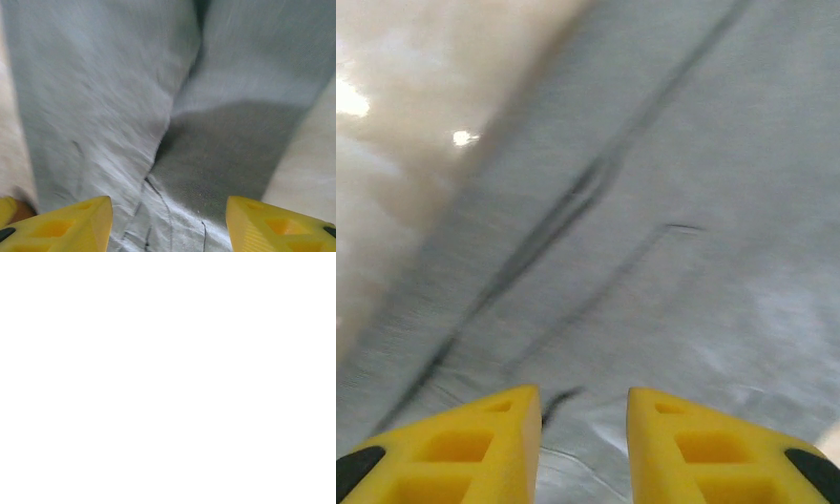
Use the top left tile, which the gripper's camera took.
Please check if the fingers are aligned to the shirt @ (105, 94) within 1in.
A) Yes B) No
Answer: B)
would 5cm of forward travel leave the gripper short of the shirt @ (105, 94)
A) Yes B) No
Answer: A)
